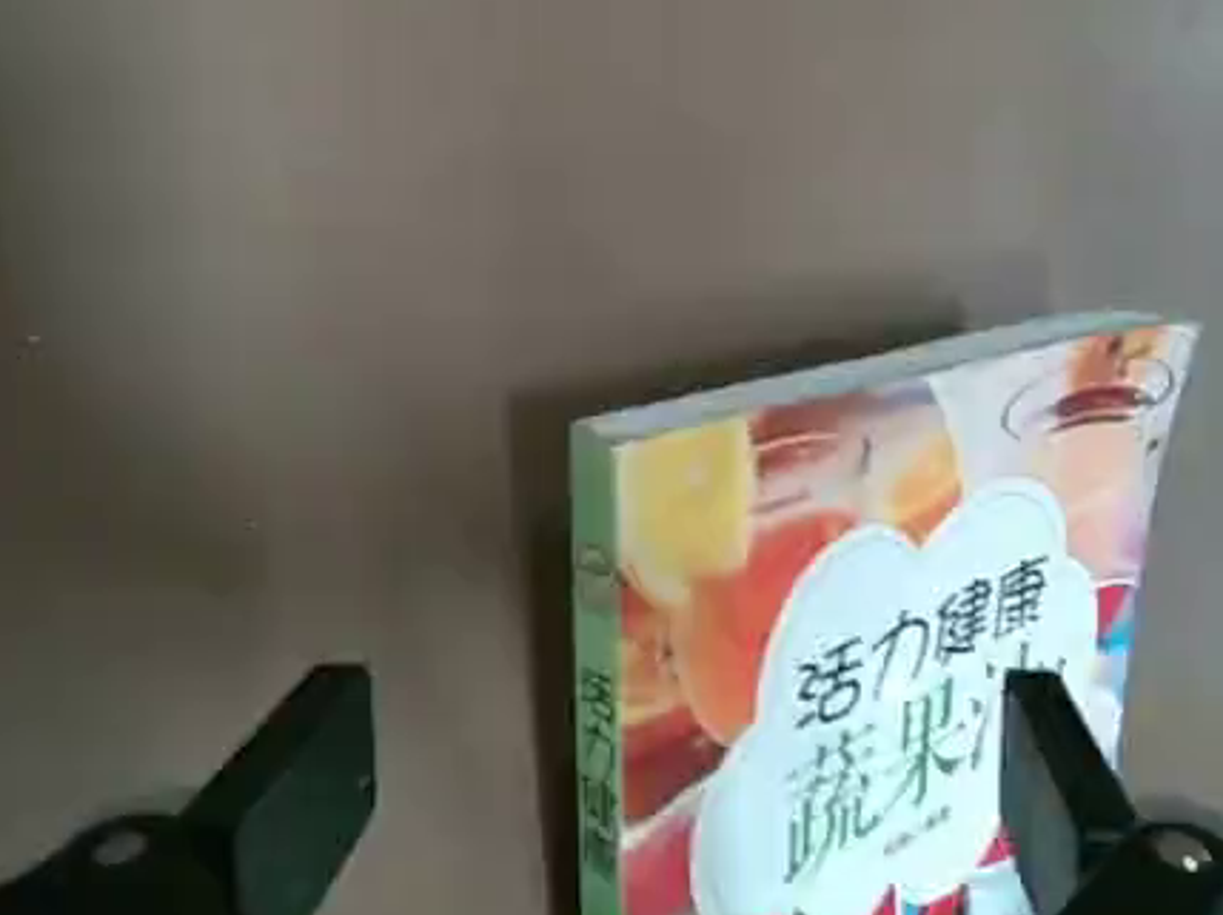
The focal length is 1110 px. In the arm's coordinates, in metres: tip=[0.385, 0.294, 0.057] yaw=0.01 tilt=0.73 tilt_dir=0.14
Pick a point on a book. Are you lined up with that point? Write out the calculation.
Book: pixel (868, 634)
Where the gripper would land if it went straight down: (489, 596)
Error right in the image ~ 0.073 m
Error up in the image ~ -0.017 m
Image right, in the arm's axes = (cos(yaw), sin(yaw)) = (cos(0.01), sin(0.01)) = (1.000, 0.010)
Image up, in the arm's axes = (-sin(yaw), cos(yaw)) = (-0.010, 1.000)
Move = error right * image right + error up * image up = 0.073 * (1.000, 0.010) + (-0.017) * (-0.010, 1.000) = (0.073, -0.016) m
New position = tip + move = (0.385, 0.294) + (0.073, -0.016) = (0.458, 0.278) m
Length of the move = sqrt(0.073**2 + (-0.016)**2) = 0.075 m
Lined up (within 0.02 m)? 0.075 >= 0.02, so no
